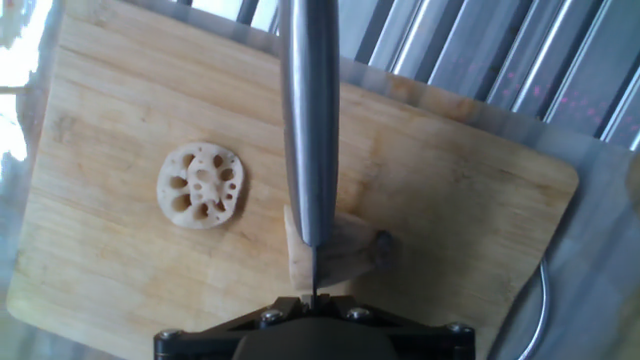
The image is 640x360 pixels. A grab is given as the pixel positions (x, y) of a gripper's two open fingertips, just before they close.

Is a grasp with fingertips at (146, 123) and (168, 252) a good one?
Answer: No

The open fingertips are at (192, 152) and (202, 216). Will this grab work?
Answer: No

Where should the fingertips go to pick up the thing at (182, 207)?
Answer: [[184, 118], [209, 247]]

